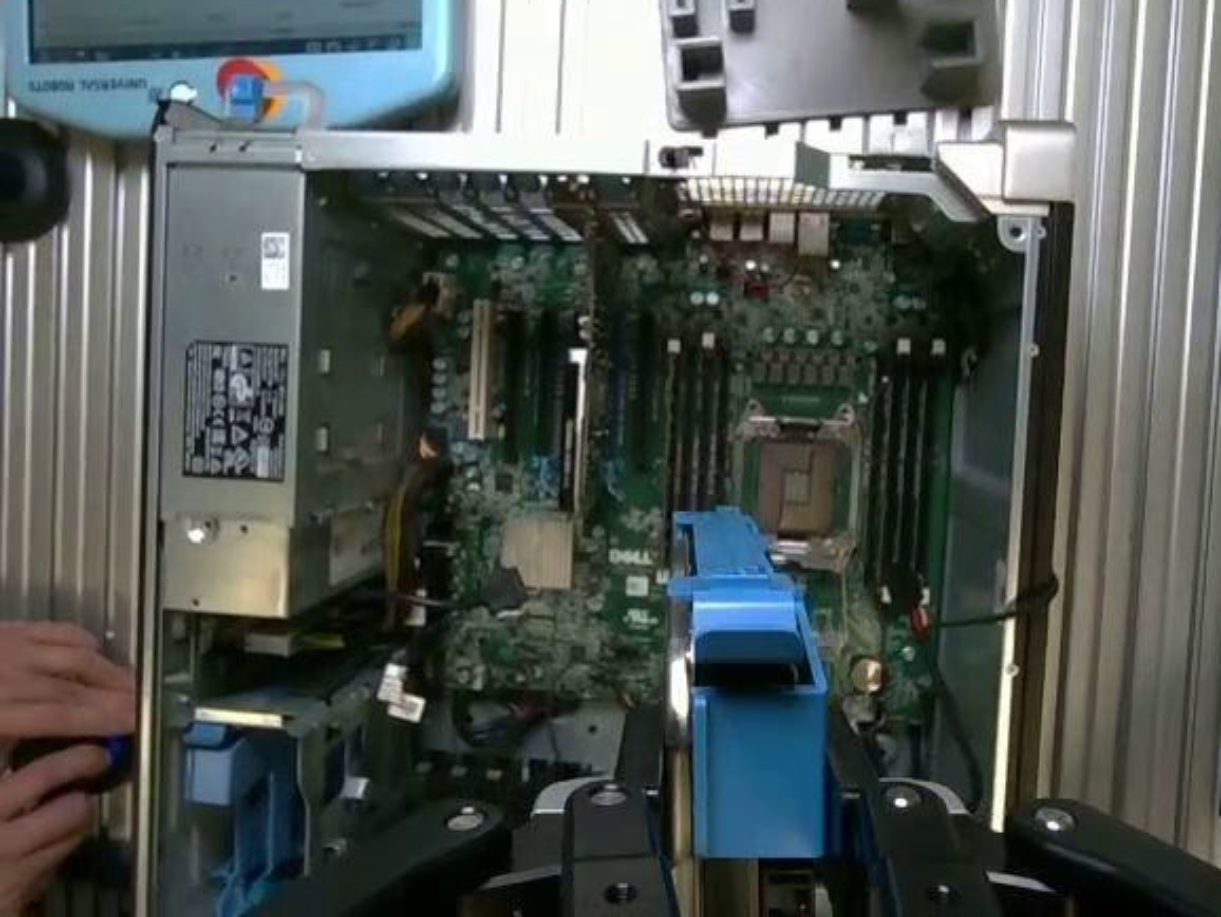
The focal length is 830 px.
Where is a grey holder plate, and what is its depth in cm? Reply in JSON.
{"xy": [767, 45], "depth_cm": 52.0}
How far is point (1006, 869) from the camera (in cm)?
9.7
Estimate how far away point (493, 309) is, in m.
0.513
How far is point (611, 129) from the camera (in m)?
0.533
